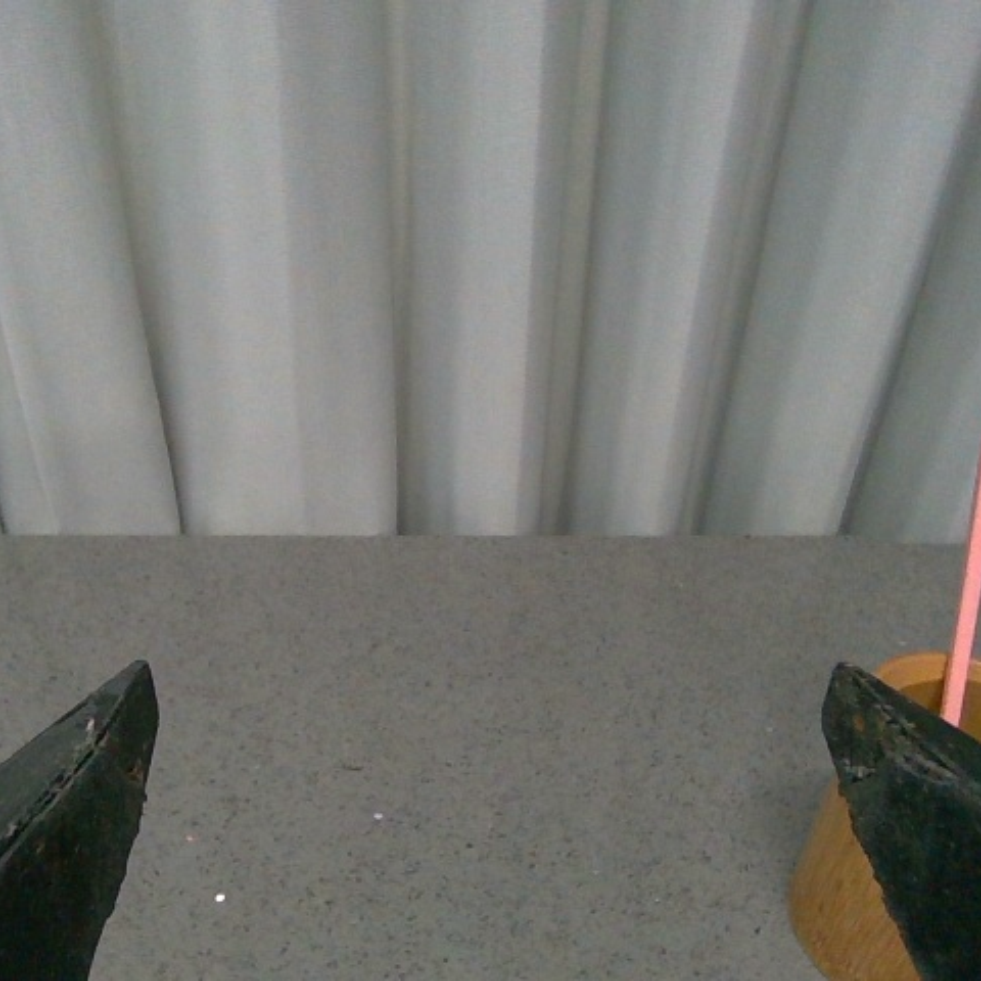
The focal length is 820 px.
With respect to the fingers, the coral-red chopstick near (975,575) is located on the right.
The axial distance from the jaws to the coral-red chopstick near (975,575) is 18.0 cm.
